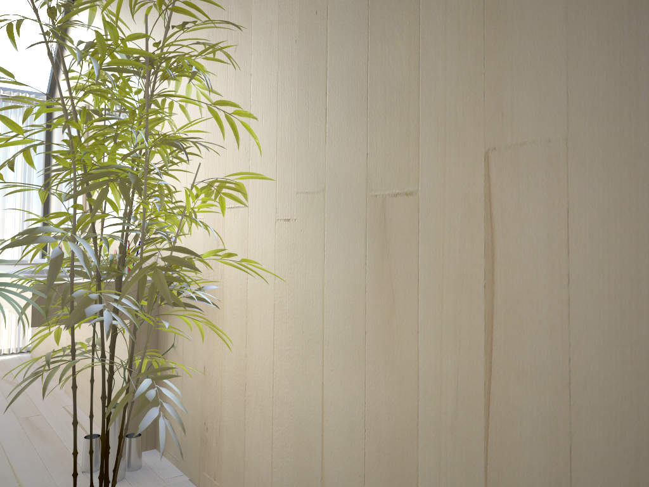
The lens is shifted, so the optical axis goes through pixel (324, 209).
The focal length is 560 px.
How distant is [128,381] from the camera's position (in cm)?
142

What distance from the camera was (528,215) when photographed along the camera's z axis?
1.07 m

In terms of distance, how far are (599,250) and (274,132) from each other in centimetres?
112

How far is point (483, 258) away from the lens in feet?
3.77

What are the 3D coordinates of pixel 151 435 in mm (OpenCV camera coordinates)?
(-789, 1030, 2563)

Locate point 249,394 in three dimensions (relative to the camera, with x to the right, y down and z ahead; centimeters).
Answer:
(-25, 62, 190)

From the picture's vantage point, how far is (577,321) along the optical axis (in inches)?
38.7

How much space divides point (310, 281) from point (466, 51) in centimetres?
78

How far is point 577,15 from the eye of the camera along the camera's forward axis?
100 cm

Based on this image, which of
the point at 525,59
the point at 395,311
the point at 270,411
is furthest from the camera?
the point at 270,411

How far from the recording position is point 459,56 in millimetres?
1221

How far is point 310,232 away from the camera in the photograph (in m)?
1.65

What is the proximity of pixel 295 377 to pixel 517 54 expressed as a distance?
1.10 meters

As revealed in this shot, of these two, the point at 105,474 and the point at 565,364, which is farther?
the point at 105,474

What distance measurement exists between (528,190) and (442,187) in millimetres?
217

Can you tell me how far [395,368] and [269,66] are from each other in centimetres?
106

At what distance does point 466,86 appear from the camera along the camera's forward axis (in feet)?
3.94

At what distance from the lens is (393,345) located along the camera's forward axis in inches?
53.1

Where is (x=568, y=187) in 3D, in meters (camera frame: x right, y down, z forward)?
(0.44, -0.04, 1.01)

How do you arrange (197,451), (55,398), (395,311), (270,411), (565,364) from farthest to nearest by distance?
1. (55,398)
2. (197,451)
3. (270,411)
4. (395,311)
5. (565,364)

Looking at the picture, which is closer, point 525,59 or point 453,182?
point 525,59

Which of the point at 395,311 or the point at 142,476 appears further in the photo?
the point at 142,476

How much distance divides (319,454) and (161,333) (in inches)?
48.8
